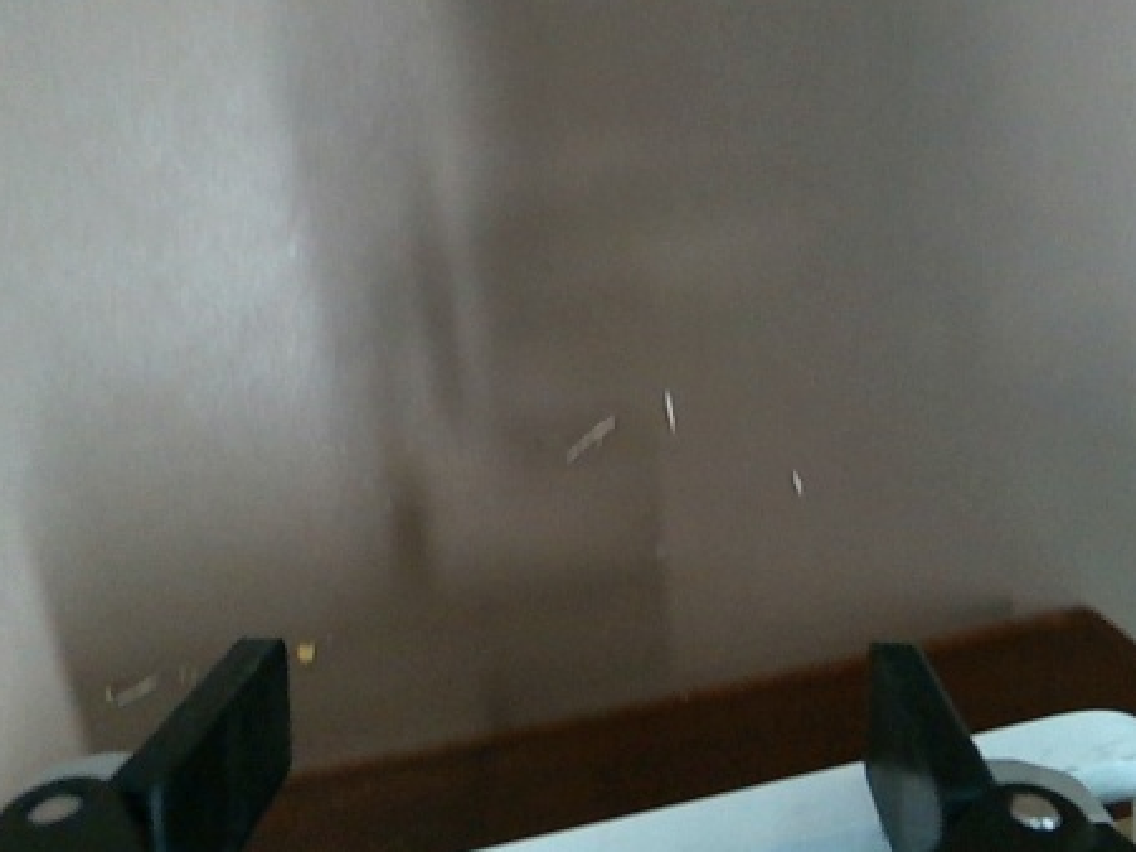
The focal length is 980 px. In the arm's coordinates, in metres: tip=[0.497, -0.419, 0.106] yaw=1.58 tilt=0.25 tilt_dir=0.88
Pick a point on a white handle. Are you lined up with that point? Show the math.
White handle: at (829, 833)
Spot straight below the gripper: (522, 424)
Gap right in the picture ≈ 0.046 m
Gap up in the picture ≈ -0.041 m
Picture right, in the arm's axes = (cos(yaw), sin(yaw)) = (cos(1.58), sin(1.58)) = (-0.009, 1.000)
Picture up, in the arm's axes = (-sin(yaw), cos(yaw)) = (-1.000, -0.009)
Move = gap right · picture right + gap up · picture up = 0.046 · (-0.009, 1.000) + (-0.041) · (-1.000, -0.009) = (0.041, 0.046) m
Target = tip + move = (0.497, -0.419) + (0.041, 0.046) = (0.538, -0.373) m
Distance to move = √(0.041² + 0.046²) = 0.062 m
Lined up (within 0.02 m)? 0.062 ≥ 0.02, so no
